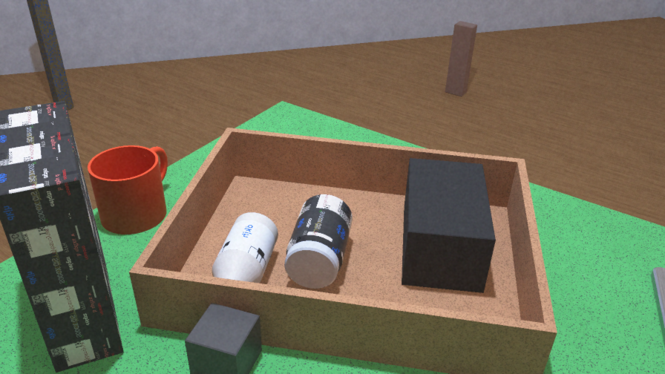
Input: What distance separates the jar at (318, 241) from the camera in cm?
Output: 63.7 cm.
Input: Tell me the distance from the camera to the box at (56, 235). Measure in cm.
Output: 48.6 cm.
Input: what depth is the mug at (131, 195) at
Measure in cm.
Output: 70.8 cm.
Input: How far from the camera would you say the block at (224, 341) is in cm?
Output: 53.3 cm.
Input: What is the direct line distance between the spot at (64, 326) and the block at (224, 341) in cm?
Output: 14.7 cm.
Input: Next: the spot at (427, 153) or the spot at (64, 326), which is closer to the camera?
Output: The spot at (64, 326).
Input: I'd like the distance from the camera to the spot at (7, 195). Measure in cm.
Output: 45.2 cm.
